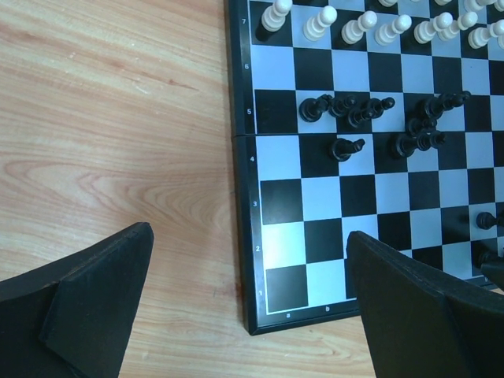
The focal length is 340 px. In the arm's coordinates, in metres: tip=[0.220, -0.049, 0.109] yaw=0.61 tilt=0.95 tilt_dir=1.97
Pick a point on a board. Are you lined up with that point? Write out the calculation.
Board: at (411, 200)
Going straight down, the gripper lands at: (210, 223)
Error right in the image ≈ 0.162 m
Error up in the image ≈ 0.020 m
Image right, in the arm's axes = (cos(yaw), sin(yaw)) = (cos(0.61), sin(0.61)) = (0.820, 0.573)
Image up, in the arm's axes = (-sin(yaw), cos(yaw)) = (-0.573, 0.820)
Move = error right × image right + error up × image up = 0.162 × (0.820, 0.573) + 0.020 × (-0.573, 0.820) = (0.121, 0.109) m
Target = tip + move = (0.220, -0.049) + (0.121, 0.109) = (0.341, 0.060) m
Distance to move = √(0.121² + 0.109²) = 0.163 m
Lined up (within 0.02 m)? 0.163 ≥ 0.02, so no
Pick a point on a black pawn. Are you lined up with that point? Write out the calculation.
Black pawn: at (344, 147)
Going straight down, the gripper lands at: (210, 223)
Error right in the image ≈ 0.093 m
Error up in the image ≈ 0.057 m
Image right, in the arm's axes = (cos(yaw), sin(yaw)) = (cos(0.61), sin(0.61)) = (0.820, 0.573)
Image up, in the arm's axes = (-sin(yaw), cos(yaw)) = (-0.573, 0.820)
Move = error right × image right + error up × image up = 0.093 × (0.820, 0.573) + 0.057 × (-0.573, 0.820) = (0.044, 0.100) m
Target = tip + move = (0.220, -0.049) + (0.044, 0.100) = (0.264, 0.051) m
Distance to move = √(0.044² + 0.100²) = 0.109 m
Lined up (within 0.02 m)? 0.109 ≥ 0.02, so no
